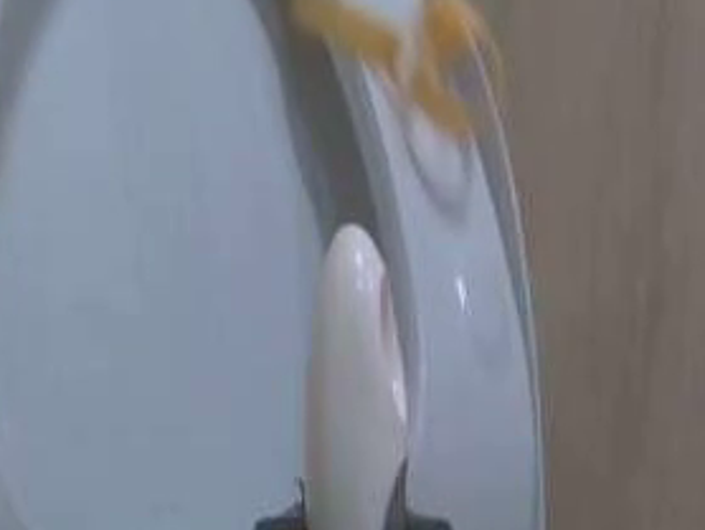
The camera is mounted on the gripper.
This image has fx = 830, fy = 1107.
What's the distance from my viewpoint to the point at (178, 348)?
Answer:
I'd estimate 15.5 inches.
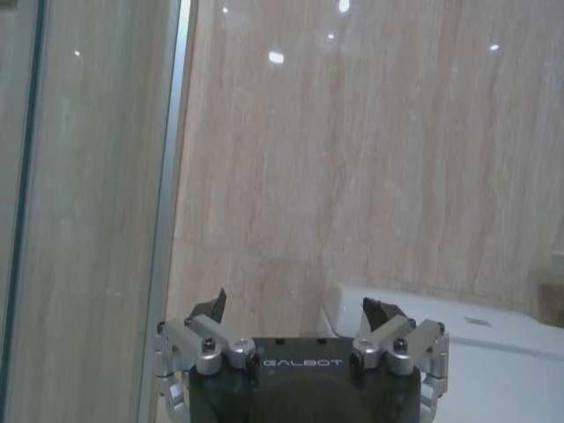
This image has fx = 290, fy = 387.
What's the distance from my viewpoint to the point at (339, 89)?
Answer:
I'd estimate 27.5 inches.
